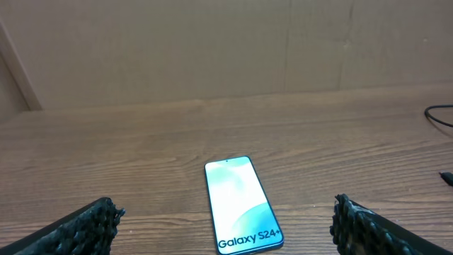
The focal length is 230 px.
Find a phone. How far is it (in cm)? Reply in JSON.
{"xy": [248, 230], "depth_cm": 26.3}
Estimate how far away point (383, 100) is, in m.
0.543
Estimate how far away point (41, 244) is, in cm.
6.0
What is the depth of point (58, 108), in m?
0.635
